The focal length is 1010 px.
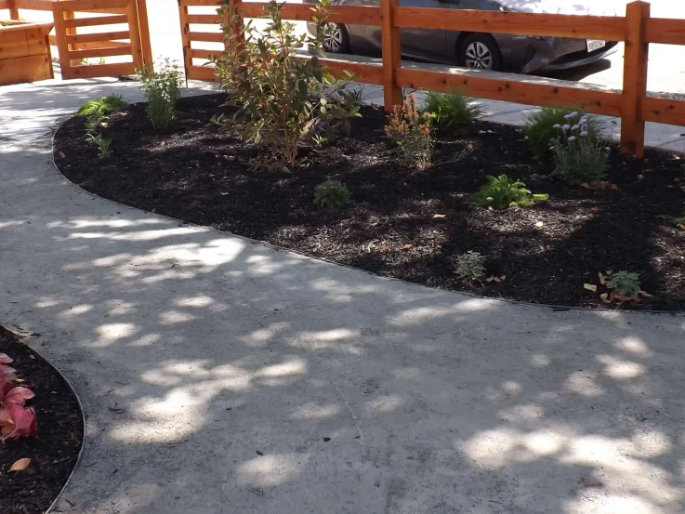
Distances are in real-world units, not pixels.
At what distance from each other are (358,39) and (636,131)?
21.0ft

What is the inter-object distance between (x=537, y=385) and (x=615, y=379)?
337 millimetres

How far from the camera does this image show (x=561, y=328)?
488cm

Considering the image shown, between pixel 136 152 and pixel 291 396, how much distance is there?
16.6 ft

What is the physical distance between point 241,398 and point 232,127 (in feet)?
17.8

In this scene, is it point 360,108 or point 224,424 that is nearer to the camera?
point 224,424

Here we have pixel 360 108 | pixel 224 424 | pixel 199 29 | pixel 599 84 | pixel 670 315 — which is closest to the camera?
pixel 224 424

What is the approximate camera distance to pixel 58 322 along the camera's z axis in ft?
16.8

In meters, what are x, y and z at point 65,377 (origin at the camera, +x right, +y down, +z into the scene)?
(-1.24, 0.54, 4.46)

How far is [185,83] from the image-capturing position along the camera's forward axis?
12727 millimetres

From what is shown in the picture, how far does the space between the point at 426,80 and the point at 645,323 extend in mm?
4991

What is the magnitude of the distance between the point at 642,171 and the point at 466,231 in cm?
191

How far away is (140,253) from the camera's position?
6234 millimetres

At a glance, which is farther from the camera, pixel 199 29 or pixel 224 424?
pixel 199 29

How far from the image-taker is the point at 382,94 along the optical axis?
10.9 m

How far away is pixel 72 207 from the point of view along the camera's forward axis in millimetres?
7314

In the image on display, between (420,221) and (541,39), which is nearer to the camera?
(420,221)

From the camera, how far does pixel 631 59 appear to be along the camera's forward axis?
768 centimetres

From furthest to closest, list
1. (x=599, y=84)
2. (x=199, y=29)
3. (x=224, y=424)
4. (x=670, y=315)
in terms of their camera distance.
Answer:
(x=199, y=29) > (x=599, y=84) > (x=670, y=315) > (x=224, y=424)

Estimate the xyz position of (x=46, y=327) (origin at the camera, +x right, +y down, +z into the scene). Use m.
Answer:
(-1.50, 0.36, 5.04)

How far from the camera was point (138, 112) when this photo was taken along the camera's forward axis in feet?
35.3

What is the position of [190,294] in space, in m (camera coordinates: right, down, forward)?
(-0.84, 0.21, 5.50)

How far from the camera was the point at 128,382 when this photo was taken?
4442mm
